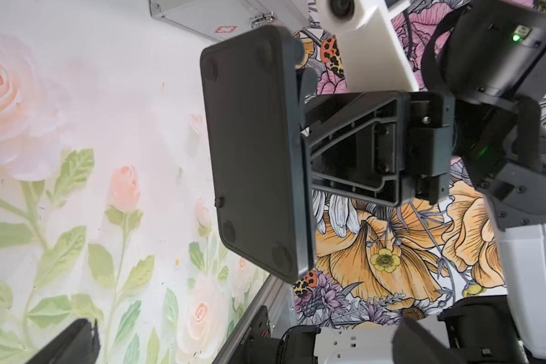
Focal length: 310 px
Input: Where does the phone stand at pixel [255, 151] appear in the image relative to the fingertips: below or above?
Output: above
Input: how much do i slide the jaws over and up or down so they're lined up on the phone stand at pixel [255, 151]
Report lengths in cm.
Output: 0 right, 2 up
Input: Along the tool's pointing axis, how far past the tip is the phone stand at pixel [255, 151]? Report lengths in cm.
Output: 8
